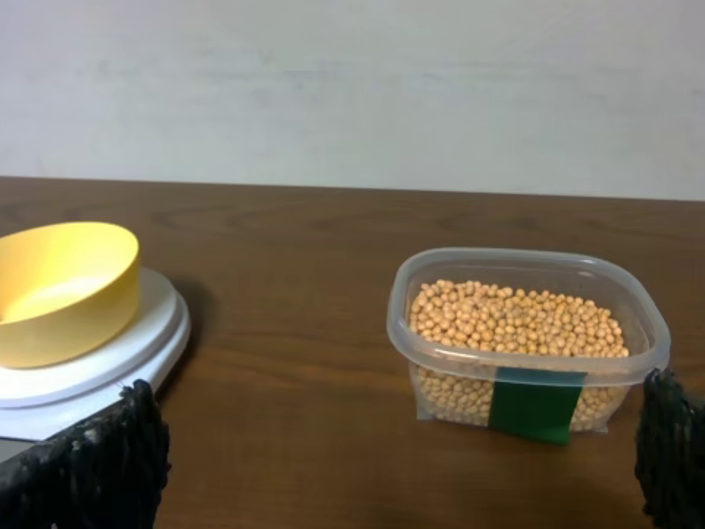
Prompt: Need depth of the spot at (188,340) from the camera.
a) 39.4 cm b) 72.4 cm
Response: a

Prompt: Need depth of the spot at (279,78) from the camera.
a) 85.9 cm b) 56.2 cm
Response: b

Prompt: Need depth of the spot at (444,288) from the camera.
a) 32.2 cm b) 17.1 cm
Response: a

Prompt: Need depth of the spot at (379,450) from the camera.
a) 13.2 cm b) 19.6 cm c) 28.9 cm d) 9.0 cm
Response: c

Prompt: Need depth of the spot at (31,112) from the camera.
a) 123.3 cm b) 64.6 cm
Response: b

